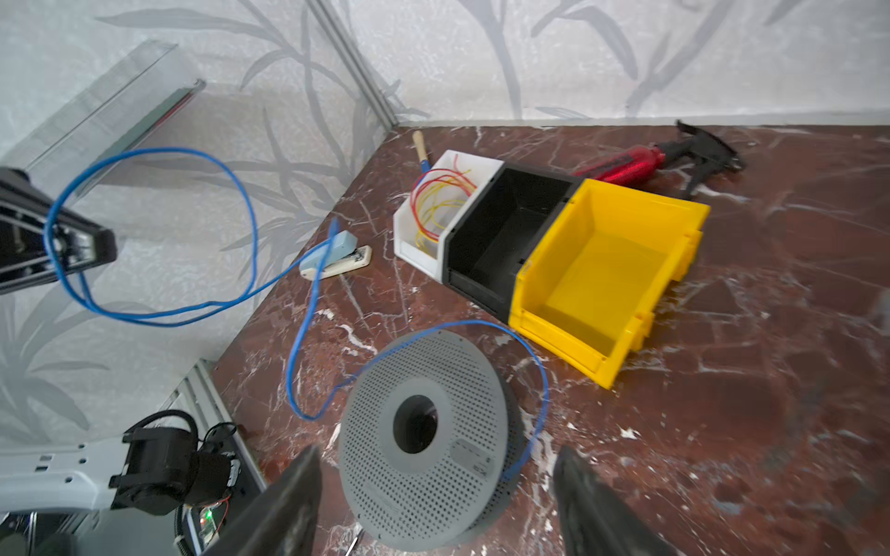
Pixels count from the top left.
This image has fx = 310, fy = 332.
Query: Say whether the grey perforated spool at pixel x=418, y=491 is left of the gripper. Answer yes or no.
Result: Yes
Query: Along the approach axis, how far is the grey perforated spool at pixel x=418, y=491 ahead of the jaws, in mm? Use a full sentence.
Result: Along where the gripper points, the separation between its tips and the grey perforated spool at pixel x=418, y=491 is 118 mm.
